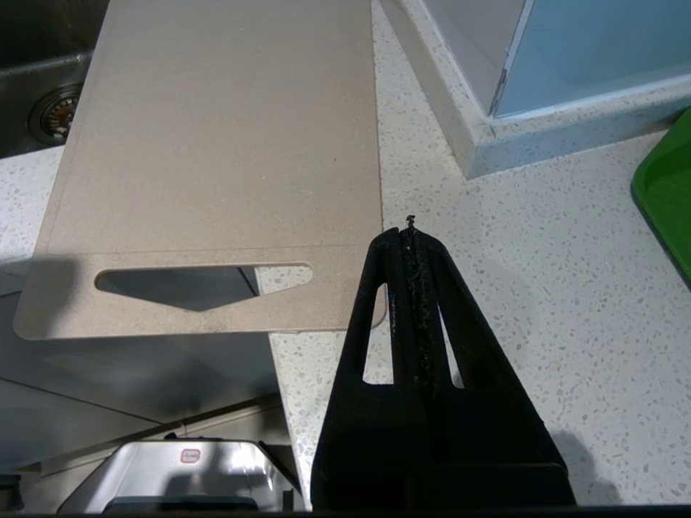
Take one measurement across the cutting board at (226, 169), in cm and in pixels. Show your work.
Real size ≈ 26.2 cm
Edge pixels: (58, 169), (378, 169)
Size in the image = 378 - 58 = 320 px
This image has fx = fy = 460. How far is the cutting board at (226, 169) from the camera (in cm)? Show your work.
Distance from the camera = focal length * real size / size in the image = 460 * 26.2 / 320 = 37.7 cm
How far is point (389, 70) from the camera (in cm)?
41.8
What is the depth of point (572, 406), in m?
0.296
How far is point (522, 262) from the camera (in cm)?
34.2
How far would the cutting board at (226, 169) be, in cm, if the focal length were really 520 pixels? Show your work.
Distance from the camera = focal length * real size / size in the image = 520 * 26.2 / 320 = 42.6 cm
